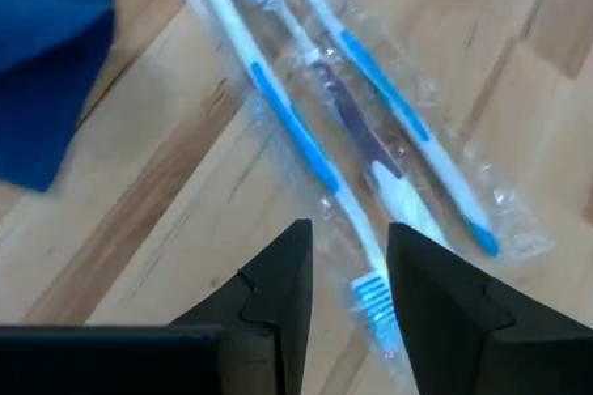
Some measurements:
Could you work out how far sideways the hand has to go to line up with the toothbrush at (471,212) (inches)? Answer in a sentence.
The off-center distance of the toothbrush at (471,212) from the gripper centerline is 2.4 inches to the right.
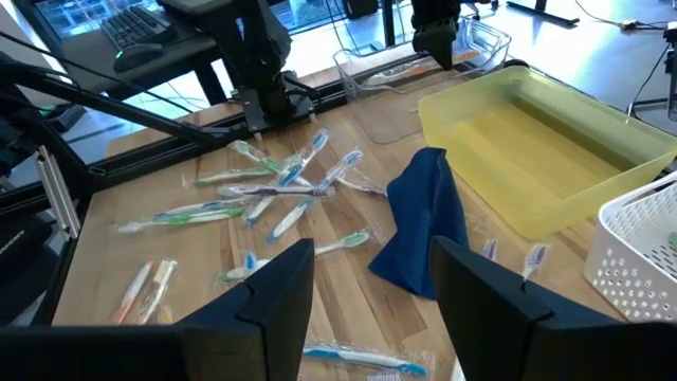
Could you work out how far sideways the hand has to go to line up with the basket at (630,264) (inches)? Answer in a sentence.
The off-center distance of the basket at (630,264) from the gripper centerline is 8.5 inches to the right.
